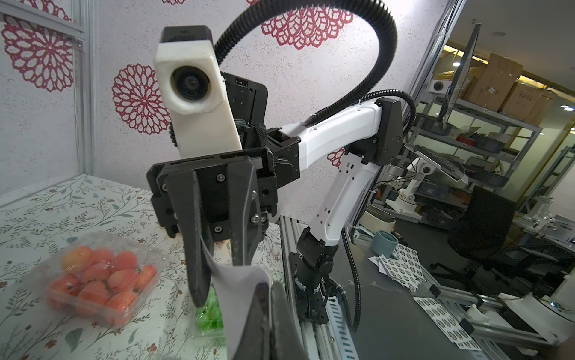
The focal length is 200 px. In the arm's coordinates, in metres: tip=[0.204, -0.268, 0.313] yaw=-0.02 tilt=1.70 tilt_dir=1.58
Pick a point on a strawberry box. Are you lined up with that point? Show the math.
Strawberry box: at (99, 280)
Spot straight below the gripper: below the picture
Offset right in the picture ≈ -0.235 m
Offset up in the picture ≈ 0.193 m
Picture right, in the arm's axes = (cos(yaw), sin(yaw)) = (cos(-0.02), sin(-0.02)) = (1.000, -0.020)
Picture up, in the arm's axes = (-sin(yaw), cos(yaw)) = (0.020, 1.000)
Move = offset right × picture right + offset up × picture up = -0.235 × (1.000, -0.020) + 0.193 × (0.020, 1.000) = (-0.231, 0.198) m
Target = tip + move = (0.204, -0.268) + (-0.231, 0.198) = (-0.027, -0.070) m
Length of the move = √((-0.231)² + 0.198²) = 0.304 m
Lined up (within 0.02 m)? 0.304 ≥ 0.02, so no
